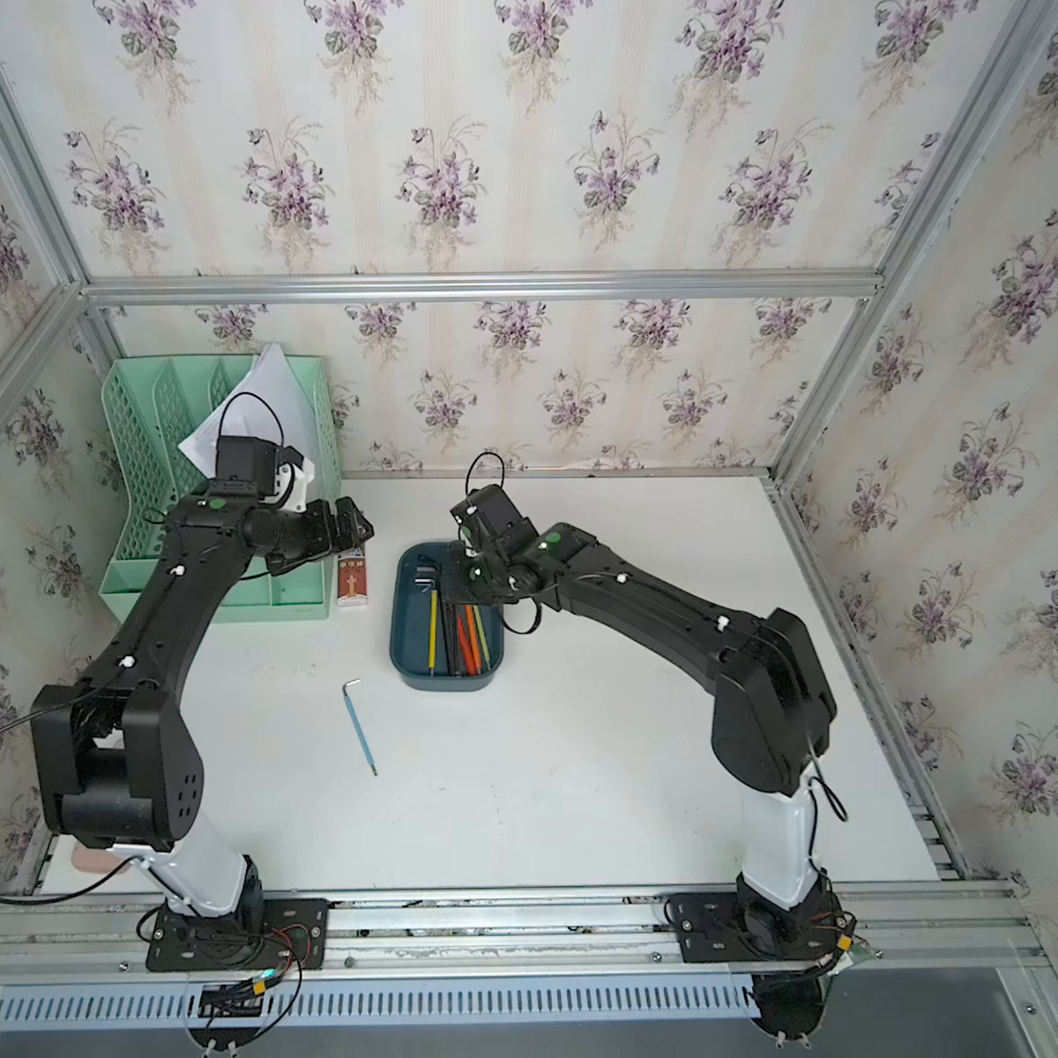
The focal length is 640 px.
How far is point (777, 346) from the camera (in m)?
1.08
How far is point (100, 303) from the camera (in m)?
0.97
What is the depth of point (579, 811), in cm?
84.5
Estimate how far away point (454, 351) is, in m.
1.09
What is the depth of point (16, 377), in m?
0.80
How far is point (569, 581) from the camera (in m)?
0.62
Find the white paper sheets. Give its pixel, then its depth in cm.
(267, 403), 75.5 cm
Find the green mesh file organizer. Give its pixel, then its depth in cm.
(152, 403), 97.5 cm
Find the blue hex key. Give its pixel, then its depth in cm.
(353, 718), 92.4 cm
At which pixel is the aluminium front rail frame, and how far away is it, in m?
(622, 939), 0.745 m
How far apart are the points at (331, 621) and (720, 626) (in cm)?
66.1
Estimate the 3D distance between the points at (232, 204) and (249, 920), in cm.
89.1
